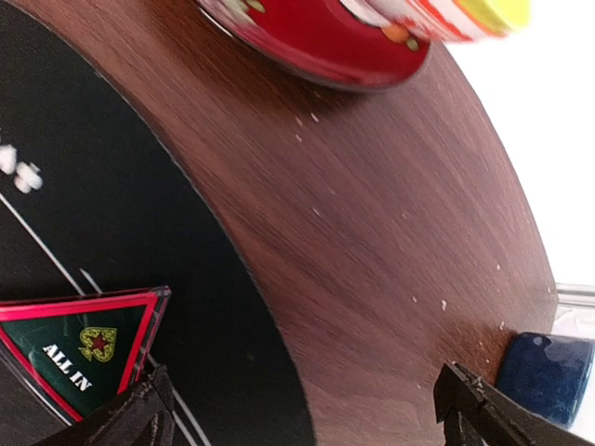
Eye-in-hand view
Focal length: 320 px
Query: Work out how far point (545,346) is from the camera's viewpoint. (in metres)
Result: Around 0.21 metres.
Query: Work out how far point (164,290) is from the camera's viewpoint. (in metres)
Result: Around 0.09 metres.
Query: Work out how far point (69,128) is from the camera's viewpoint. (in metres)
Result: Around 0.08 metres.
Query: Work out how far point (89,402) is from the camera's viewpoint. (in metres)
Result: Around 0.08 metres.
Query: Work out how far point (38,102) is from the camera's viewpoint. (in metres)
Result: Around 0.07 metres.
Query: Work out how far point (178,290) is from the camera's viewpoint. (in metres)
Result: Around 0.10 metres.
